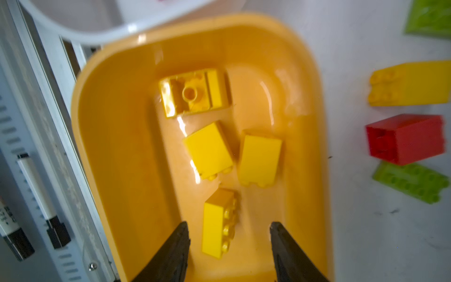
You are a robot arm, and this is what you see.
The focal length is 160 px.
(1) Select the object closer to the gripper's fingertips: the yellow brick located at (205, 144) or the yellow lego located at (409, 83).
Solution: yellow brick
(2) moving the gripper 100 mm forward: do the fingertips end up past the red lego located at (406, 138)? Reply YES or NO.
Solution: YES.
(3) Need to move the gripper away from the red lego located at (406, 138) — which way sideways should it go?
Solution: left
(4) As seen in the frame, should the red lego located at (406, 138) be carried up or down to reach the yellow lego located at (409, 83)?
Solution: up
